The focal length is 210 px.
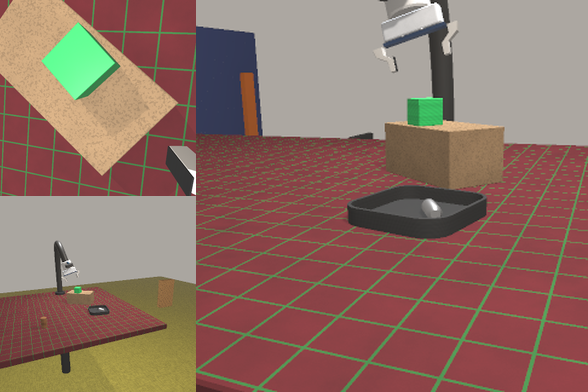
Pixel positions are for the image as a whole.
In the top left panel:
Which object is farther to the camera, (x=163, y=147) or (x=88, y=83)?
(x=163, y=147)

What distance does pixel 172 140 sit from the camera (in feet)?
0.888

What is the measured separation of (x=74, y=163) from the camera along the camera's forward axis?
11.82 inches

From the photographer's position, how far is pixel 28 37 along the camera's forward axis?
20.8 centimetres

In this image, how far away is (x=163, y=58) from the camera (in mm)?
264

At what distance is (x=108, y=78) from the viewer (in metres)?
0.195

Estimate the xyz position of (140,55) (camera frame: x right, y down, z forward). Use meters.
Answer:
(0.054, -0.054, 0.269)

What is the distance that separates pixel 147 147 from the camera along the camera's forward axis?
0.910ft

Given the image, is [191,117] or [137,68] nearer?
[137,68]

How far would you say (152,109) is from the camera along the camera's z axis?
0.190m

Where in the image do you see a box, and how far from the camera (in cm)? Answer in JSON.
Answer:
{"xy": [91, 116], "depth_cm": 20.2}

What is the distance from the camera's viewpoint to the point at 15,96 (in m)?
0.310

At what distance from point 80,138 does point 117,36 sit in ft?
0.469

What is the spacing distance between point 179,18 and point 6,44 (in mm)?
201

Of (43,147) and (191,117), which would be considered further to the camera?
(43,147)

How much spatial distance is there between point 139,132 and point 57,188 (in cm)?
18.4

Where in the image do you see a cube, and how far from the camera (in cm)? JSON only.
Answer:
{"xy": [80, 62], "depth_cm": 15.7}

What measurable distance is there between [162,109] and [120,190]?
6.16 inches

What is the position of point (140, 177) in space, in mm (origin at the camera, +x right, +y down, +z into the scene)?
(57, 106, 283)
